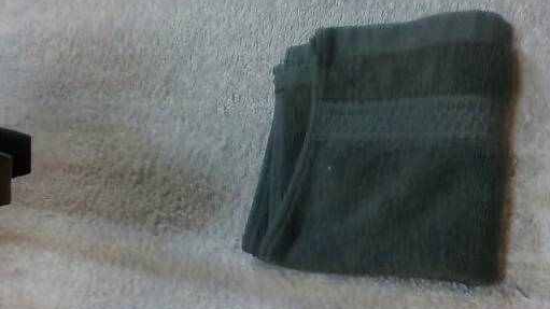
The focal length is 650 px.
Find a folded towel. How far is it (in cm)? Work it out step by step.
Location: (393, 146)
Edge pixels: (372, 275), (392, 24)
Span in the image = √((392 − 372)² + (275 − 24)²) = 252 px
Physical span ≈ 16.9 cm
Distance = focal length × physical span / span in the image = 650 × 16.9 / 252 = 43.6 cm
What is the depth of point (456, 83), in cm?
40.5
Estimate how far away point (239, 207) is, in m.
0.453
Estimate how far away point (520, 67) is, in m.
0.400
